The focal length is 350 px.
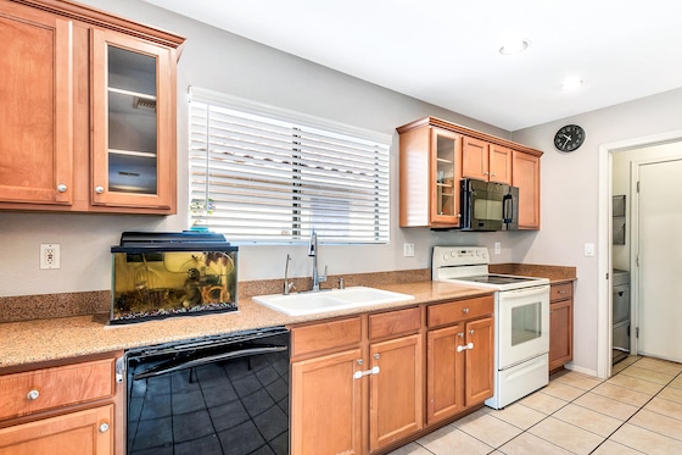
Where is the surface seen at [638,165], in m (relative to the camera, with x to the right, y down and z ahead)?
(3.19, -0.66, 3.80)

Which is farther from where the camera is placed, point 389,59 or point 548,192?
point 548,192

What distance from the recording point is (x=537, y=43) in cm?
221

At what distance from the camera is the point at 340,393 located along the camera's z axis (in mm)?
1787

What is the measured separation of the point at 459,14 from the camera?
6.37 ft

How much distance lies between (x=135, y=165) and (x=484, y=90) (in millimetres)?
2619

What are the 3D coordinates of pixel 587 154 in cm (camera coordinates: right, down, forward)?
(233, -69, 334)

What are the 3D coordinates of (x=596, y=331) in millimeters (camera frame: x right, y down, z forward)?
(2355, 957, 3224)

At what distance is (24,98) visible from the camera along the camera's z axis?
1.39 meters

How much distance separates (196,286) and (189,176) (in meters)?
0.67

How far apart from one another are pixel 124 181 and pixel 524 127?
12.6 feet

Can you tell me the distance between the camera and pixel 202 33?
2.07m

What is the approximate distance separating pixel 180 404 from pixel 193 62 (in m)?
1.76

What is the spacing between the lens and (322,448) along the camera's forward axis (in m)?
1.72

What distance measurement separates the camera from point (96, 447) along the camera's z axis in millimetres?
1202

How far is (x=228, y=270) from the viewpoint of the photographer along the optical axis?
1771mm

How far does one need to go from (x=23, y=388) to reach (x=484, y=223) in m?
2.97

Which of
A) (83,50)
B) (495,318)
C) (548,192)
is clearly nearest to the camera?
(83,50)

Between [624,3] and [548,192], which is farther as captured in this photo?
[548,192]

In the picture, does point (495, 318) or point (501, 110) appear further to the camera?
point (501, 110)

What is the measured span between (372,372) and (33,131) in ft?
6.11

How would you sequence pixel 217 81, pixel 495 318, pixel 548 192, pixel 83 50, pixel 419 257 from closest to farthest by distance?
pixel 83 50 < pixel 217 81 < pixel 495 318 < pixel 419 257 < pixel 548 192

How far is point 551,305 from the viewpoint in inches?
123
